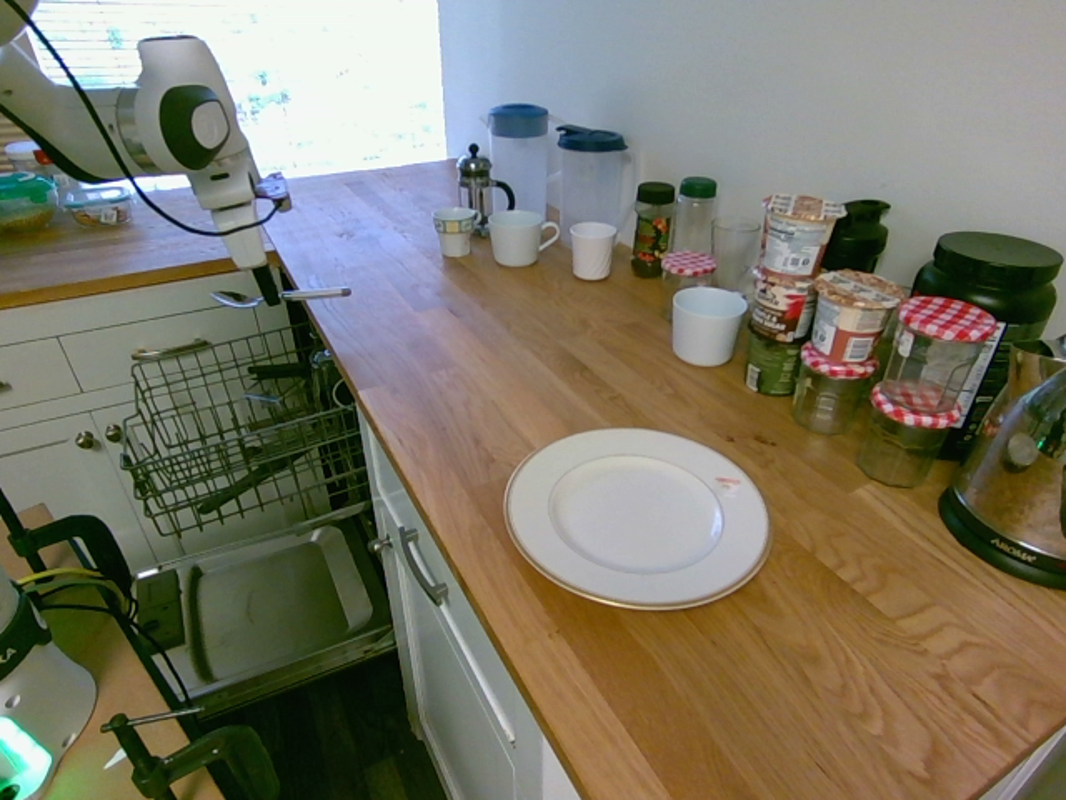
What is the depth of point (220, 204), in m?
0.773
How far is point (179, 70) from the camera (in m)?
0.703
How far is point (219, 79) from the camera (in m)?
0.756
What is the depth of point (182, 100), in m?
0.679
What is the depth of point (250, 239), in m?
0.797
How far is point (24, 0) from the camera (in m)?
0.498
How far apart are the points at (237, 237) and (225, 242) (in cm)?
1.5
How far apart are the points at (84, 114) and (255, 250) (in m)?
0.214
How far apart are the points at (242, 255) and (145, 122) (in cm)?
17.8
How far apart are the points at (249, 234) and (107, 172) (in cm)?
15.4
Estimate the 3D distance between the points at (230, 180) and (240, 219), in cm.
4.7
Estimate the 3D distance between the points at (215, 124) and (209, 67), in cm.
7.6
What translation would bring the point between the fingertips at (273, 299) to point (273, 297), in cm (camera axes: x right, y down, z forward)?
0.5, -0.1, -1.2
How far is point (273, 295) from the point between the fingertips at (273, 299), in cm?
1.5
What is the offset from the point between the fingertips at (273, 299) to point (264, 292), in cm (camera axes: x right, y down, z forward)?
-0.5, -0.6, -2.4
